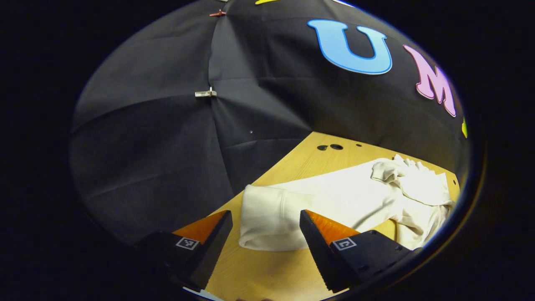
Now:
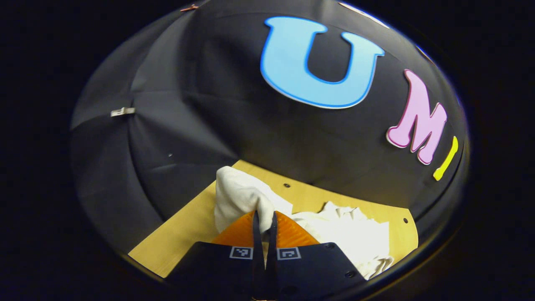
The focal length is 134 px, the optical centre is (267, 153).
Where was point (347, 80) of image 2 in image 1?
[376, 55]
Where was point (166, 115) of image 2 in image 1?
[247, 96]
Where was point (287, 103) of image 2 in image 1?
[347, 75]
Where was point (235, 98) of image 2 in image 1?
[308, 77]
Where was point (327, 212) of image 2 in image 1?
[398, 161]
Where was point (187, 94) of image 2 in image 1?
[263, 80]
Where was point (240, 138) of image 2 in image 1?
[316, 109]
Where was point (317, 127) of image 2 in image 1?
[371, 91]
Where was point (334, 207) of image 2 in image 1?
[401, 159]
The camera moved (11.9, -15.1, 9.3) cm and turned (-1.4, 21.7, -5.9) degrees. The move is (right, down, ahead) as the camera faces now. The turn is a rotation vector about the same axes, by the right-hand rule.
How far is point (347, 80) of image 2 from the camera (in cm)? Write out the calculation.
In image 1: (376, 55)
Lens distortion: too large to triangulate
Depth ≈ 23.3 cm
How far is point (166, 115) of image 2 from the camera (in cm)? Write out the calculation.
In image 1: (247, 96)
Lens distortion: too large to triangulate
Depth ≈ 36.0 cm
